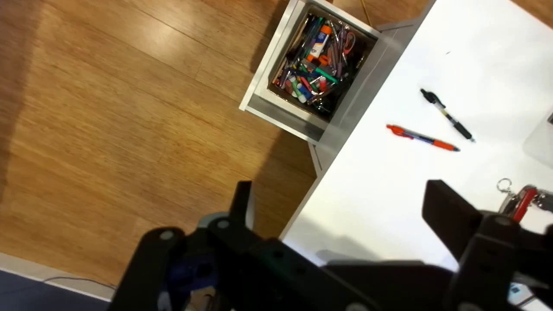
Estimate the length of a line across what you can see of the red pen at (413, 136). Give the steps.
Actual size ≈ 13.7 cm
Edges: (386, 127), (458, 151)
Size in the image = sqrt((458 - 386)^2 + (151 - 127)^2) = 76 px
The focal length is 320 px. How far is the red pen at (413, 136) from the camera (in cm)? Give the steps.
Distance = focal length * actual size / size in the image = 320 * 13.7 / 76 = 57.7 cm
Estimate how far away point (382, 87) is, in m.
0.532
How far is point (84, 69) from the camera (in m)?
1.223
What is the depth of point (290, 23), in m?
0.790
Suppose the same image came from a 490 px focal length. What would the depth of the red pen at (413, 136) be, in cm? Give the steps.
Distance = focal length * actual size / size in the image = 490 * 13.7 / 76 = 88.3 cm
